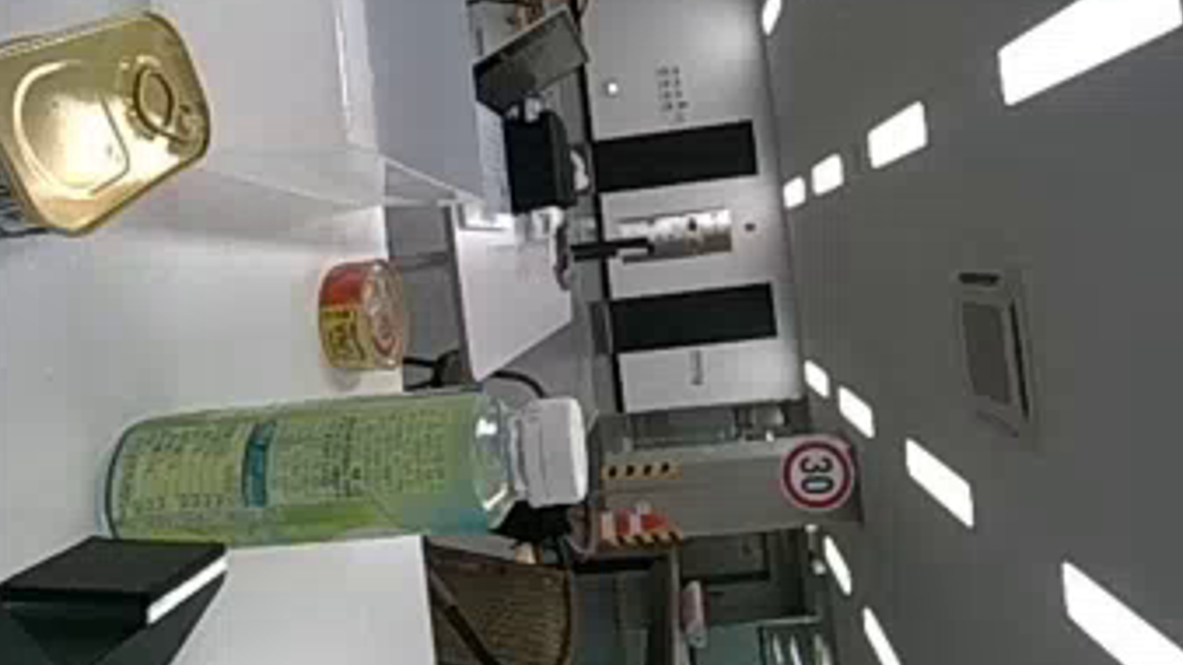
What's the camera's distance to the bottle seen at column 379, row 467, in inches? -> about 10.8 in
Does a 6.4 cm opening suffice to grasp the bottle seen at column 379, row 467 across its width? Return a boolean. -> true
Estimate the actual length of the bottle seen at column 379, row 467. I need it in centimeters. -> about 18.2 cm
